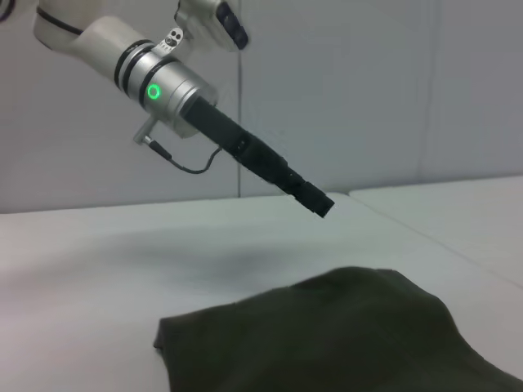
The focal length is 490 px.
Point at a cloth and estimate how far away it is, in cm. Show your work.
Location: (351, 330)
Opposite edges: (158, 329), (457, 329)
Size in the image = 457 - 158 = 299 px
Actual size: about 27.5 cm
Distance from the camera = focal length * actual size / size in the image = 490 * 27.5 / 299 = 45.1 cm
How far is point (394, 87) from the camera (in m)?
0.974
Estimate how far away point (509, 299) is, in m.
0.546
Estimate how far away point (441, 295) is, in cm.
55.3
